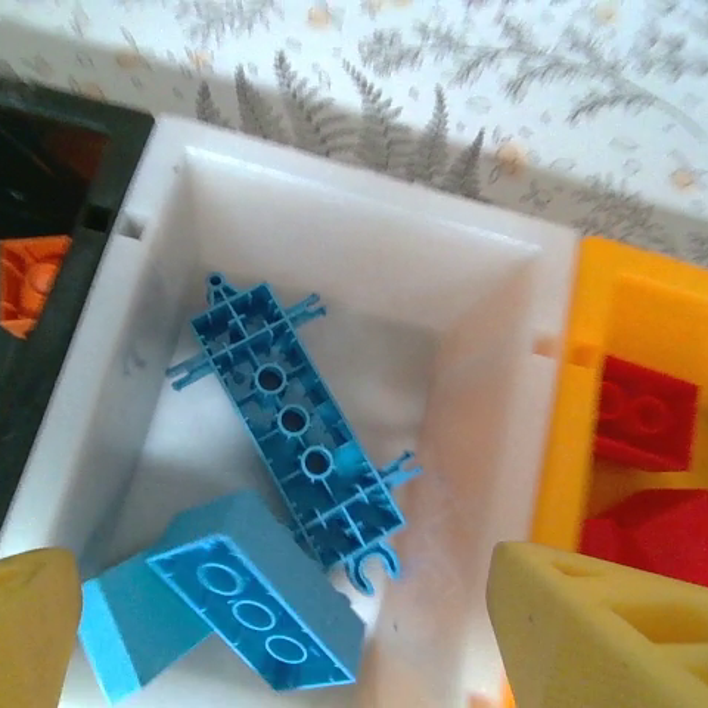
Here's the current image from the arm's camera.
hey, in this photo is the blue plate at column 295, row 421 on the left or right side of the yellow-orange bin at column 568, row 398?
Left.
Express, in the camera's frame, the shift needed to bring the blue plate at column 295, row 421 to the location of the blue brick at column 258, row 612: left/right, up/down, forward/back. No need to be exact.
Left by 1 cm, down by 5 cm and back by 3 cm.
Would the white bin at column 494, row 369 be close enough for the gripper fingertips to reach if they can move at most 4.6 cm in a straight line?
No.
